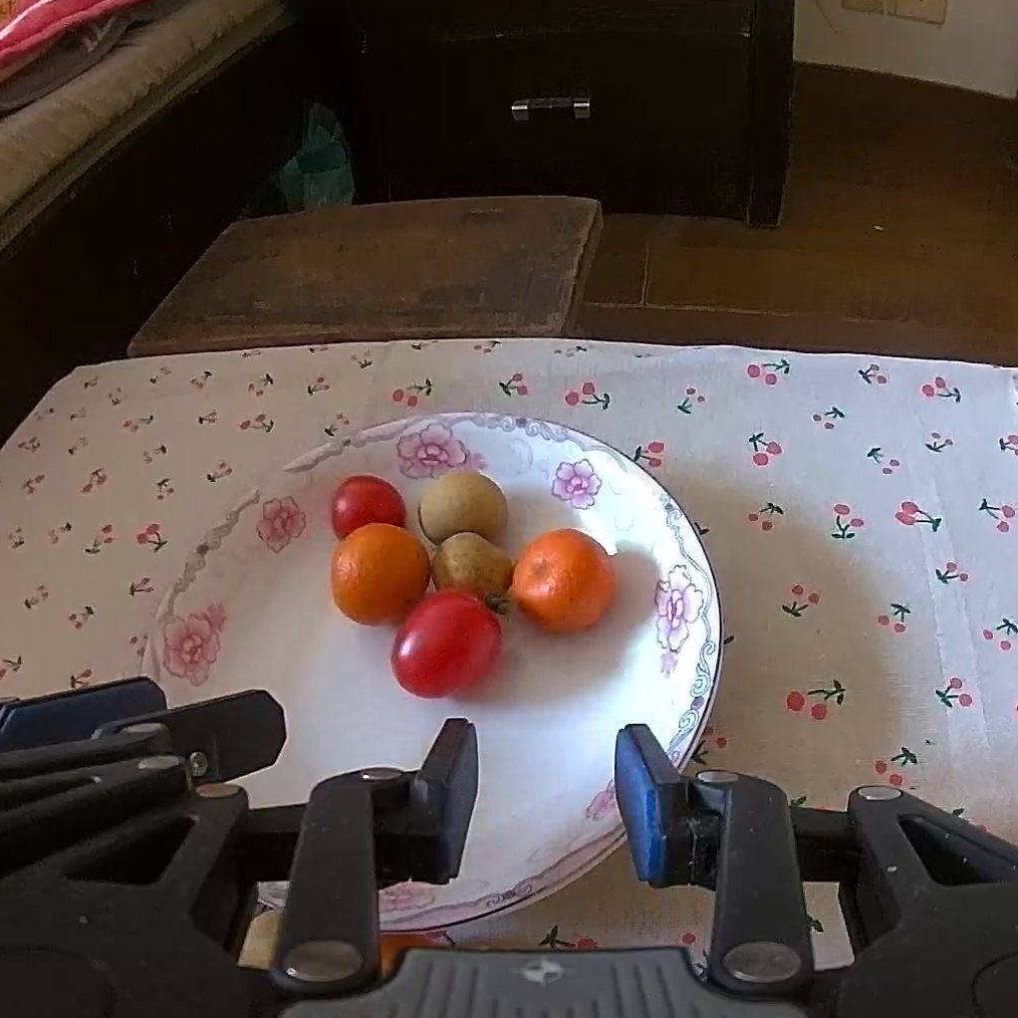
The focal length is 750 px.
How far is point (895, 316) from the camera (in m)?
0.741
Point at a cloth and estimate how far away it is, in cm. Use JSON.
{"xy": [937, 572], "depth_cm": 24.6}
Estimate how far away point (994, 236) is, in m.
0.836
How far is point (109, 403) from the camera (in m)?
0.376
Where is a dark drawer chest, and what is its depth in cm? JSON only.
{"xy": [565, 30], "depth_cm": 67.7}
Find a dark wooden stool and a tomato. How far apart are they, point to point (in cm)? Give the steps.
Dark wooden stool: at (385, 271), depth: about 41.0 cm
Tomato: at (447, 643), depth: about 22.2 cm
Difference across the image: about 20.6 cm
Depth difference = 41.0 - 22.2 = 18.8 cm
Straight-line distance = sqrt(difference across the image^2 + depth difference^2) = sqrt(20.6^2 + 18.8^2) = 27.9 cm
